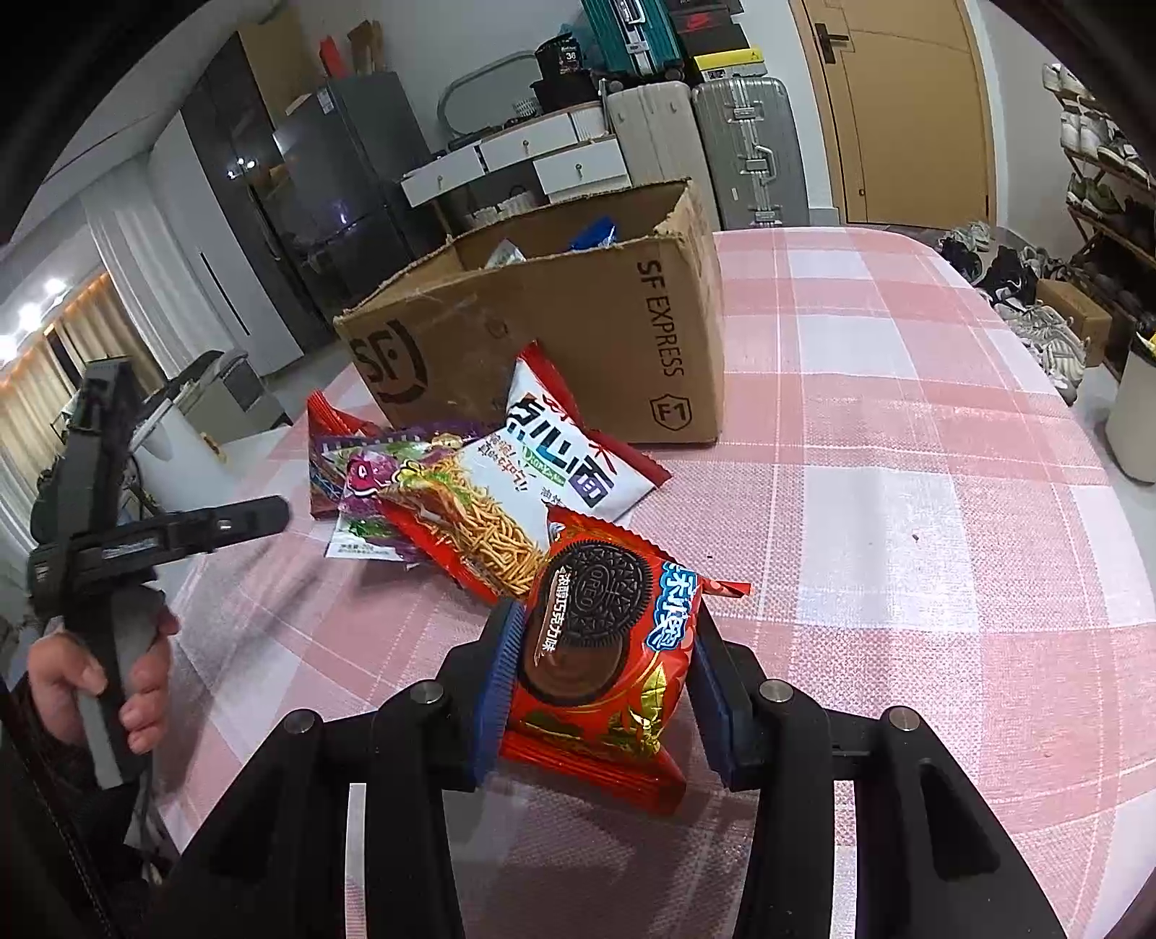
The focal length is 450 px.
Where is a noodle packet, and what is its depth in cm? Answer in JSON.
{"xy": [471, 510], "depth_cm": 17.5}
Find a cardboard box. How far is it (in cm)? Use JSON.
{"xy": [623, 318], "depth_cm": 18.3}
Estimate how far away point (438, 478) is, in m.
0.175
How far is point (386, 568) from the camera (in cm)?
24.3
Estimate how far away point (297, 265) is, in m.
2.288
